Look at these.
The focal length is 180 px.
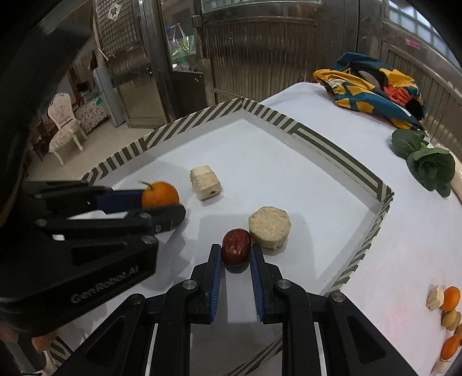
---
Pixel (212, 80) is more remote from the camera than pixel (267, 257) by 28.4 inches.
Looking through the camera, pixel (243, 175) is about 7.0 inches away.
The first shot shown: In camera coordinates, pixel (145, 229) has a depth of 3.4 inches.
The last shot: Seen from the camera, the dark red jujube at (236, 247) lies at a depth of 4.5 inches.
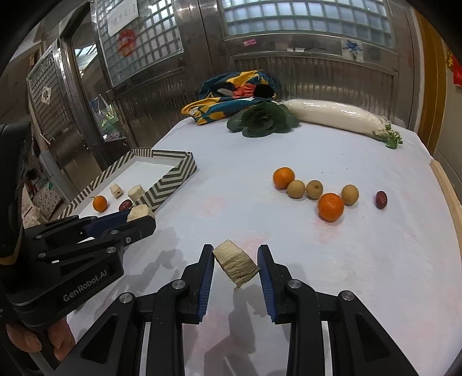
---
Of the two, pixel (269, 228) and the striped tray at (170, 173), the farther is the striped tray at (170, 173).
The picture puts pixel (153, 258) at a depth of 7.8 inches.
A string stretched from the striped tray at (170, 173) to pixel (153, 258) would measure 5.4 inches.
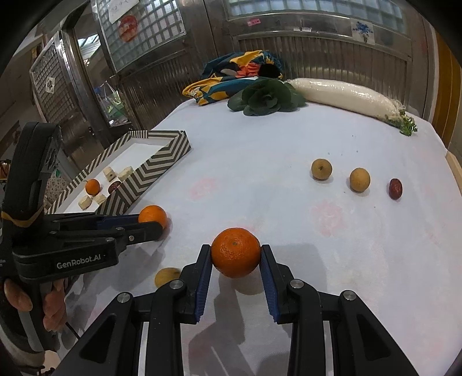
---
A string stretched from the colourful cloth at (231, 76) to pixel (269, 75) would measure 5.1 inches.
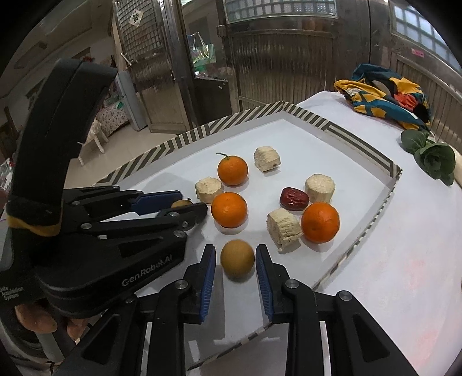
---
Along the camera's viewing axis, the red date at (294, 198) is 6.1 inches out.
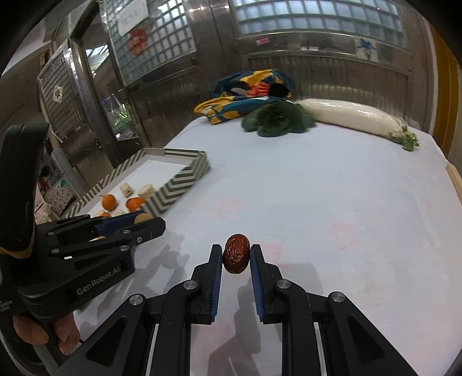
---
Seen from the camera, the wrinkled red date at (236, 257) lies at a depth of 4.6 inches.
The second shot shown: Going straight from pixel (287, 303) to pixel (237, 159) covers 11.3 inches.
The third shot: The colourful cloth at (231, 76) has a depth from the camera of 16.9 inches.
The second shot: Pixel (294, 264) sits 6.6 inches from the camera.
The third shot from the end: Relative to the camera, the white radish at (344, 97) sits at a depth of 11.3 inches.
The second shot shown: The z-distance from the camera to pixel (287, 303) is 2.7 inches.
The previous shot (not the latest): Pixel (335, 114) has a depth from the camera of 11.9 inches.
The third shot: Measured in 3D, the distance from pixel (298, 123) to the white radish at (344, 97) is 6.3 inches.
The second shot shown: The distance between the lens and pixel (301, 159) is 11.6 inches.
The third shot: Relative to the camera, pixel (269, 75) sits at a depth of 17.7 inches.
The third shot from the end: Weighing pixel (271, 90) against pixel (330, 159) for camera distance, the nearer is pixel (330, 159).
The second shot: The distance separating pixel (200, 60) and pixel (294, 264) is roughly 30.6 inches.
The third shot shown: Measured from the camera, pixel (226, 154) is 10.1 inches away.
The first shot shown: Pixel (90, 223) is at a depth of 2.5 inches.
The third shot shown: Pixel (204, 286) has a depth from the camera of 3.4 inches.
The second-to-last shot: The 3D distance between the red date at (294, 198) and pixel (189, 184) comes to 4.7 inches.
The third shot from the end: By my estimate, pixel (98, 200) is 8.4 inches from the camera.
